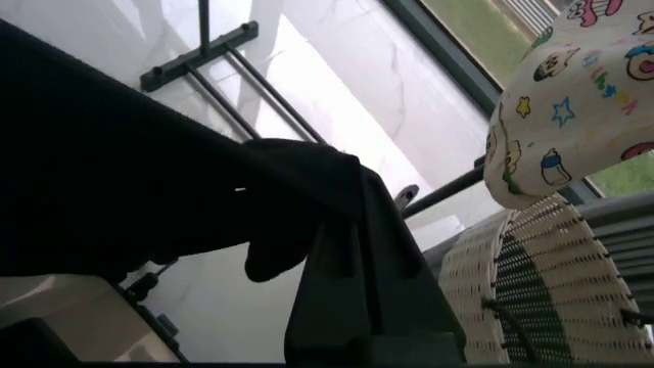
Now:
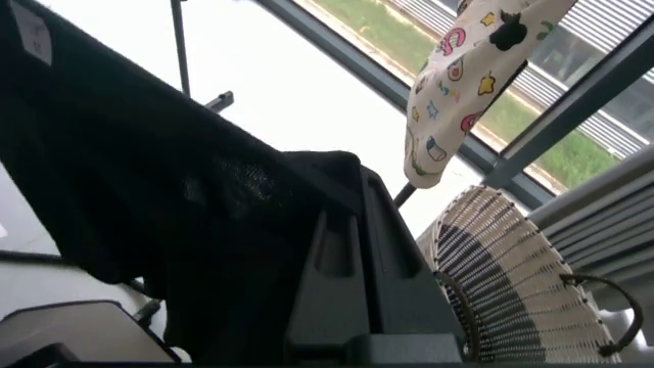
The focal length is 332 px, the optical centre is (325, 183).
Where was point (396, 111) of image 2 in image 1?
[440, 71]
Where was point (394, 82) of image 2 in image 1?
[445, 35]
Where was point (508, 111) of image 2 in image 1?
hidden
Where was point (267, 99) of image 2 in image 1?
[296, 36]
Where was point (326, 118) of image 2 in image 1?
[361, 68]
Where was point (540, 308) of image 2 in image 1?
[582, 335]
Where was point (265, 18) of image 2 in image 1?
out of view
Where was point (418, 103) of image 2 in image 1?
[536, 94]
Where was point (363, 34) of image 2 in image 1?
out of view
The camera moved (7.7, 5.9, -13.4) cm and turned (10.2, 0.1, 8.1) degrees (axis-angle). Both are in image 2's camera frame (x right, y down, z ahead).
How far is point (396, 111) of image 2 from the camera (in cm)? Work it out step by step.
Same point in image 1: (440, 71)
Lens distortion: small
Without the rotation = (440, 71) rotated by (-10.2, -0.1, -8.1) degrees = (422, 120)
Parallax in x = 422 - 396 = 26 px
Pixels from centre = 422 - 325 = 97 px
Depth = (focal length × move right - pixels from centre × move ahead) / parallax = (332 × 7.7 - 97 × (-13.4)) / 26 = (2556.4 - (-1299.8)) / 26 = 3856.2 / 26 = 148.3 cm
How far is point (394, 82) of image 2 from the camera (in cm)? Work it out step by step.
Same point in image 1: (445, 35)
Lens distortion: small
Without the rotation = (445, 35) rotated by (-10.2, -0.1, -8.1) degrees = (420, 87)
Parallax in x = 420 - 394 = 26 px
Pixels from centre = 420 - 325 = 95 px
Depth = (focal length × move right - pixels from centre × move ahead) / parallax = (332 × 7.7 - 95 × (-13.4)) / 26 = (2556.4 - (-1273)) / 26 = 3829.4 / 26 = 147.3 cm
